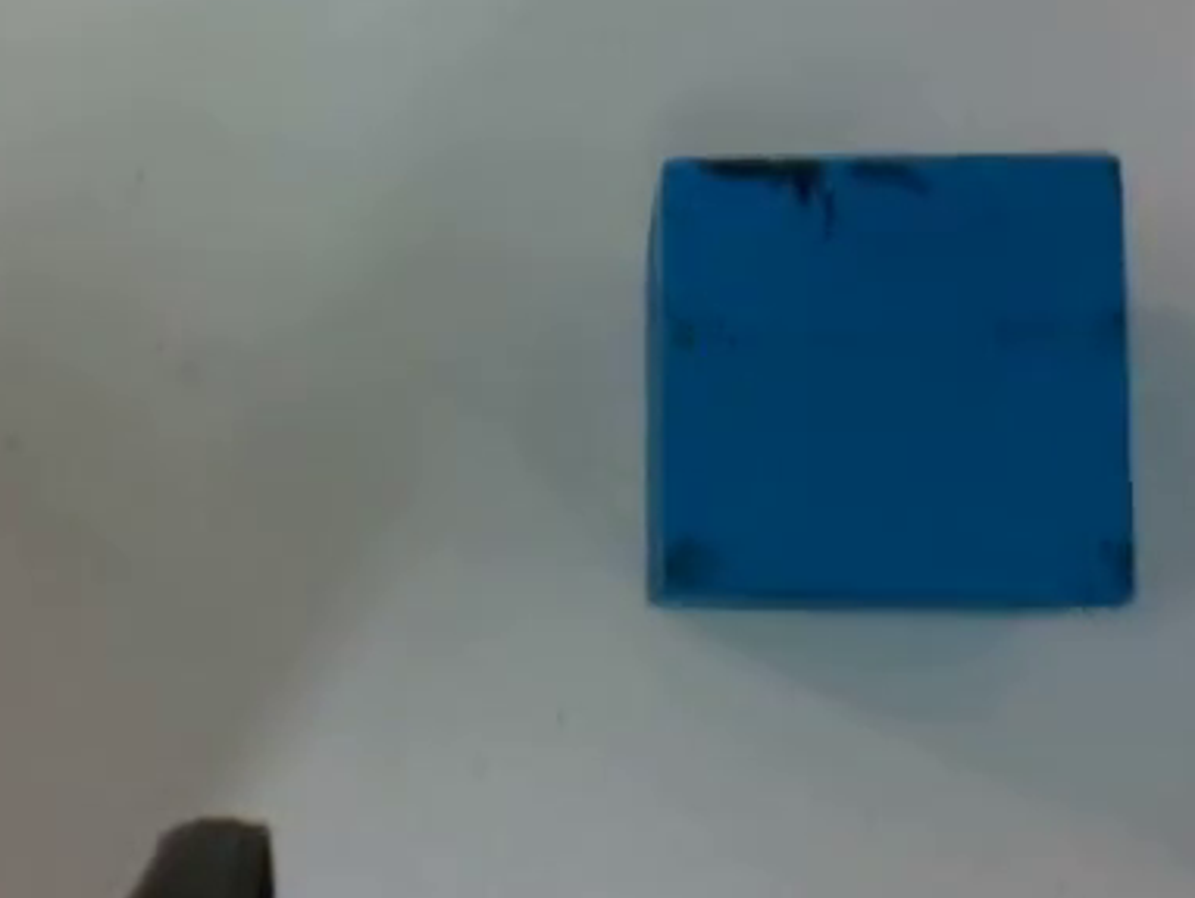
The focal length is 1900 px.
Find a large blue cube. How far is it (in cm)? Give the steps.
Pixel: (889, 380)
Edges: (649, 381), (1127, 381)
Size in pixels = 1127 − 649 = 478 px
Physical size ≈ 5.0 cm
Distance = focal length × physical size / size in pixels = 1900 × 5.0 / 478 = 19.9 cm
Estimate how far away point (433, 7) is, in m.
0.271
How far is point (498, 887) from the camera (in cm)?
25.3
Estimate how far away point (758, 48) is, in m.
0.265
